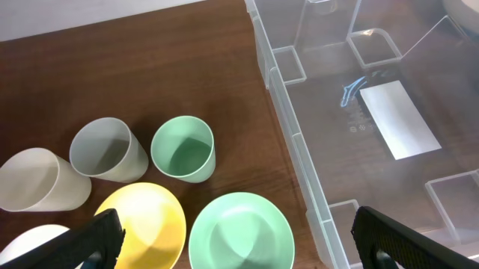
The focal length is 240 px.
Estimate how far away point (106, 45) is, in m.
0.477
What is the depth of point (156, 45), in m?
0.469
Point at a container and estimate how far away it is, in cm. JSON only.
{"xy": [356, 55], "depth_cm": 42.7}
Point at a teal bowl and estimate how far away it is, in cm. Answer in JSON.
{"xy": [242, 239], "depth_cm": 32.0}
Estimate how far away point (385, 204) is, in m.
0.328
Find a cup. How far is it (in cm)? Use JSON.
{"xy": [183, 158], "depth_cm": 36.6}
